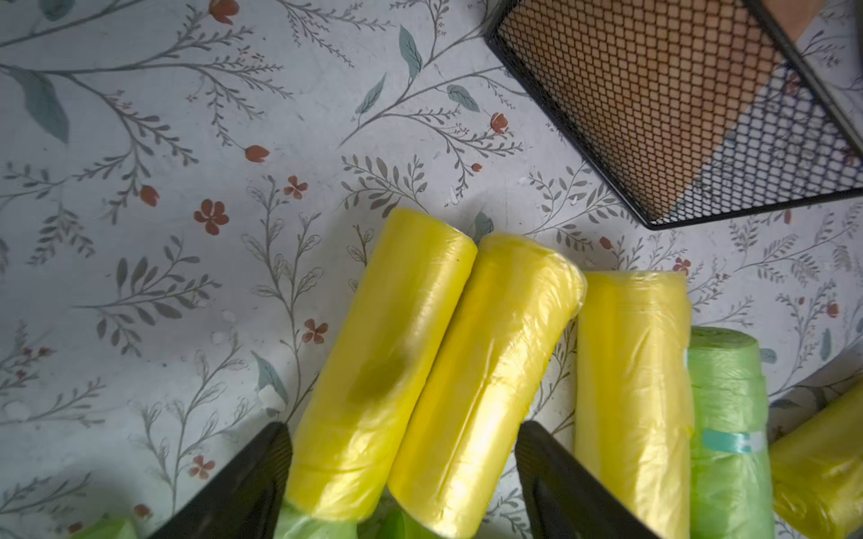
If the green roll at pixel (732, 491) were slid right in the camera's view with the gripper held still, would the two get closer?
no
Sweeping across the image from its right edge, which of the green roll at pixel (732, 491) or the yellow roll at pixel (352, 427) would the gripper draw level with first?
the green roll
